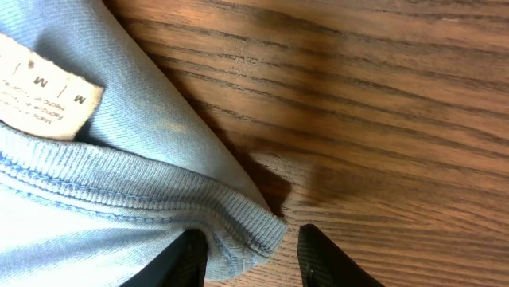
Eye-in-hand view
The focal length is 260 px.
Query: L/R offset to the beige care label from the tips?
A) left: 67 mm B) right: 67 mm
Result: A
